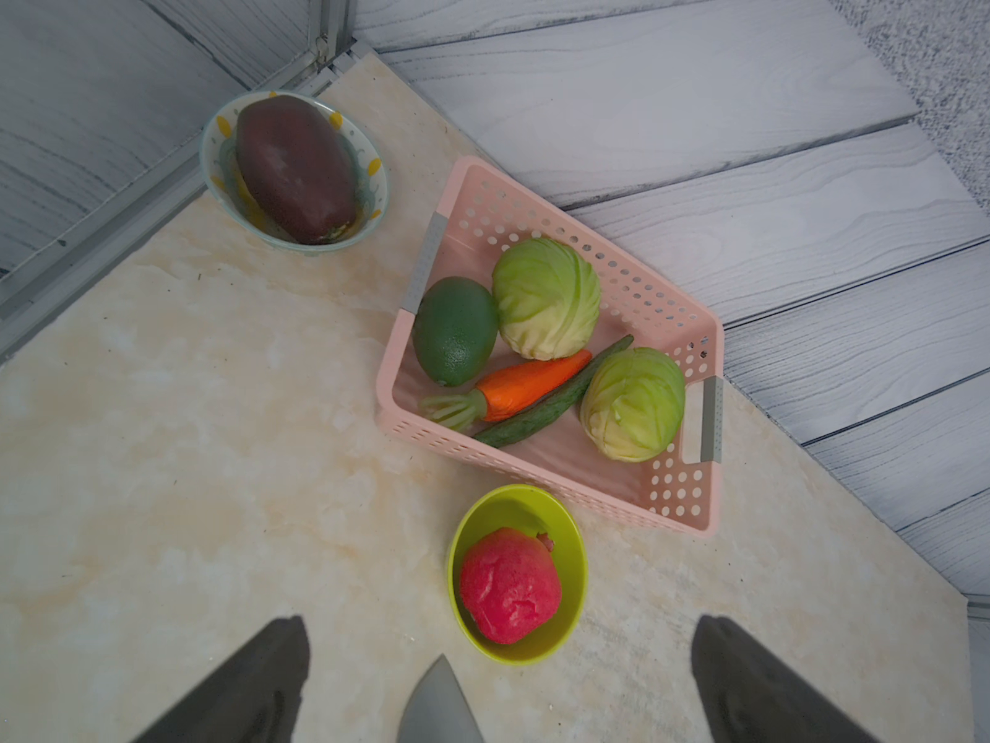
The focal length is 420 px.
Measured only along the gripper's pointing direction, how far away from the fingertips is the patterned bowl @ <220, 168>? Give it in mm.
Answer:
Roughly 246 millimeters.
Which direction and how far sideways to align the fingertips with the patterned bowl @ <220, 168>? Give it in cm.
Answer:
17.6 centimeters to the left.
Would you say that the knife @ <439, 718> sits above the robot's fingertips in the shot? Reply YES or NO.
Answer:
NO.
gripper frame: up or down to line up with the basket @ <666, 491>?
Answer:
Down.
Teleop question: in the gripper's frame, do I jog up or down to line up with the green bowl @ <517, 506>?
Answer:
Down.
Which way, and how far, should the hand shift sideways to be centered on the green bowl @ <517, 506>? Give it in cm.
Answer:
2.5 centimeters to the right.
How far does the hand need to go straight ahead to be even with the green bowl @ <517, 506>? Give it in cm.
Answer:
Roughly 18.6 centimeters.
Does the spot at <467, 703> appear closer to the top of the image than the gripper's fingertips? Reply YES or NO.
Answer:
NO.
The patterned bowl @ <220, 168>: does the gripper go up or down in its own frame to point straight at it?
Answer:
Up.
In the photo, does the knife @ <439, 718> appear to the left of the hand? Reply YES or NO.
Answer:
YES.
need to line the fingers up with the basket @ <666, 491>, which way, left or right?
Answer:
Right.
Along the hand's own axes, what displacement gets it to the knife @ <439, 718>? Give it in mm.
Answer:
32 millimeters to the left, 234 millimeters down, 98 millimeters forward.
